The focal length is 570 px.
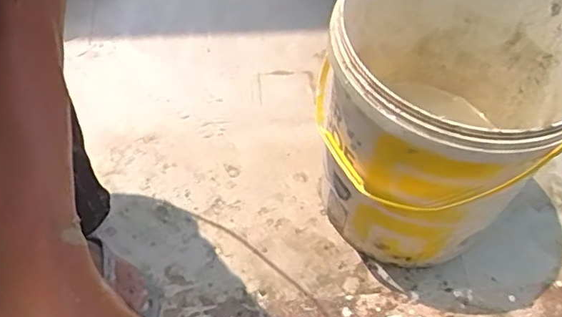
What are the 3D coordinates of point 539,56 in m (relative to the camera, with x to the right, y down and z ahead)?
(0.343, -0.136, 0.754)

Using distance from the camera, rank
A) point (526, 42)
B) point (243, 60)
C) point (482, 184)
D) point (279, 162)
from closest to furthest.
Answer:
point (482, 184) < point (526, 42) < point (279, 162) < point (243, 60)

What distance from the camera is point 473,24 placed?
804 mm

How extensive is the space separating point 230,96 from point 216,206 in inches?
8.55

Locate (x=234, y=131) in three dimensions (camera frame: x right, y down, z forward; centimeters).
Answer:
(-8.0, -4.7, 98.0)

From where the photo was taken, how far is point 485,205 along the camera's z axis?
0.704 m

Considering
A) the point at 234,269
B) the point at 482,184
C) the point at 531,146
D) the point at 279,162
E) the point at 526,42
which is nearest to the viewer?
the point at 531,146

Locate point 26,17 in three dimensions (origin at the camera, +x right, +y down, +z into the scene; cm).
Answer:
(-11.2, -6.2, 24.8)

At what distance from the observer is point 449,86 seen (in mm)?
903

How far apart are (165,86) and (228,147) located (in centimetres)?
16.2

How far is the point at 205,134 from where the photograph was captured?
968 mm

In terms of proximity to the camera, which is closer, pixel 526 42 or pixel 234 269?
pixel 526 42

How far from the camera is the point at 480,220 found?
75.1 cm

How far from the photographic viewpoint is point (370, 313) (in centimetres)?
80.6

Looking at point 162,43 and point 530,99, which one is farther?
point 162,43

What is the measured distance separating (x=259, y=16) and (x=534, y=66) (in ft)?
1.829

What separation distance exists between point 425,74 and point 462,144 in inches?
14.90

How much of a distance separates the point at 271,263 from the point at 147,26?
0.560 m

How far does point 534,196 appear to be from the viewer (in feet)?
3.070

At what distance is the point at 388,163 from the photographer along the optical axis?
0.650 metres

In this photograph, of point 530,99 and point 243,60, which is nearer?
point 530,99

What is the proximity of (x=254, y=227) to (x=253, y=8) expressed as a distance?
0.488 meters

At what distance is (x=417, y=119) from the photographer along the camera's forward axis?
0.563 metres
